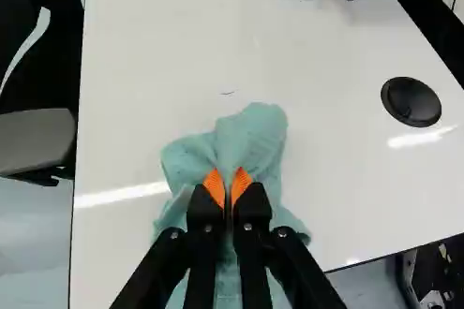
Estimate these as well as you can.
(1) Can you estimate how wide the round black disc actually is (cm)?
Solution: 8.9 cm
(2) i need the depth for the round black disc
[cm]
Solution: 33.1 cm
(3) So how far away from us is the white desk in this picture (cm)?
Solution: 37.5 cm
